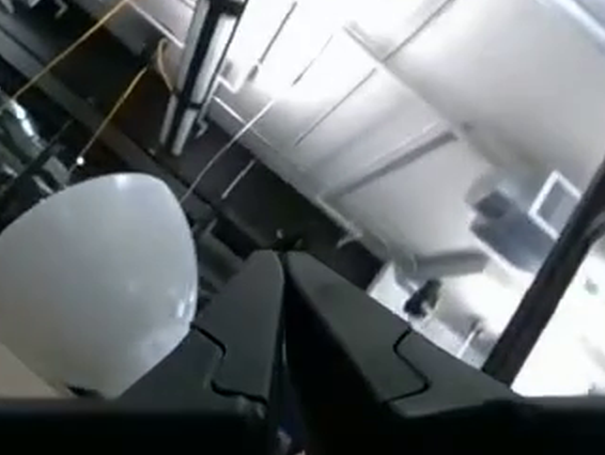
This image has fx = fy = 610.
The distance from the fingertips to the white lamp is 20.7 centimeters.
